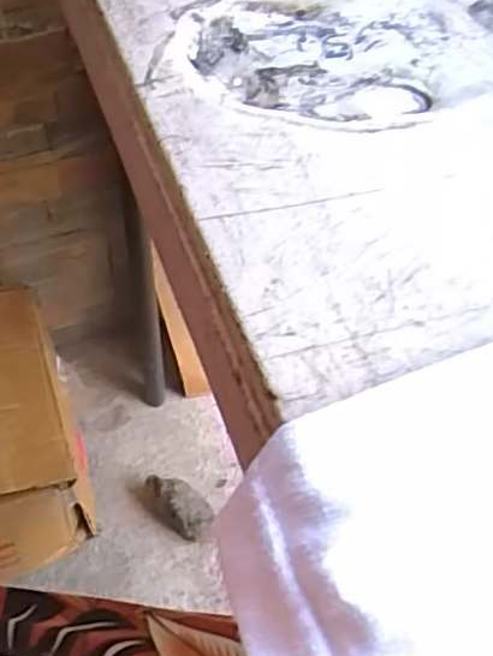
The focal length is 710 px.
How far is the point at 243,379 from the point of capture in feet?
0.610

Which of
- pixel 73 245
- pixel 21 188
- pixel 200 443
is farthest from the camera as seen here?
pixel 200 443

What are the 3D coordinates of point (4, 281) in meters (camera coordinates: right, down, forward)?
(-0.309, -0.058, 0.877)

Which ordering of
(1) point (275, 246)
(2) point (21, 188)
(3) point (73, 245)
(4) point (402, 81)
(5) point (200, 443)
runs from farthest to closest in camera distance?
(5) point (200, 443), (3) point (73, 245), (2) point (21, 188), (4) point (402, 81), (1) point (275, 246)

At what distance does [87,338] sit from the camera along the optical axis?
3.418ft

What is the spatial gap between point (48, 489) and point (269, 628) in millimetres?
595

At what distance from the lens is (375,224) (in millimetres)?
201

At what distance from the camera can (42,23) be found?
0.612 metres

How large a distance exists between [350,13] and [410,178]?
0.305 ft

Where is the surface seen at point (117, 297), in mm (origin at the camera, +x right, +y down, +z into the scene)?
(-182, -43, 983)

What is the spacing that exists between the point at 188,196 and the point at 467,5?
0.146 m

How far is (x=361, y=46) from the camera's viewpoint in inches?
9.97

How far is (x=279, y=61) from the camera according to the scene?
24.9cm

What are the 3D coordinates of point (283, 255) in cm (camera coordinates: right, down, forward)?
(1.0, -2.0, 19.6)

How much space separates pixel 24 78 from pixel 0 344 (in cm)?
30.3

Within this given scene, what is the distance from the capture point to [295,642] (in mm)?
154

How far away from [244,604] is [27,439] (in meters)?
0.610

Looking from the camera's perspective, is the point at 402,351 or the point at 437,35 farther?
the point at 437,35

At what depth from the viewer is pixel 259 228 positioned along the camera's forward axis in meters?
0.201

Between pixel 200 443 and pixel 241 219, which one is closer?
pixel 241 219

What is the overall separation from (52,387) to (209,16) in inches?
23.36

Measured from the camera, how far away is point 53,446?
731 mm

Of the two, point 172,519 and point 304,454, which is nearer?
point 304,454
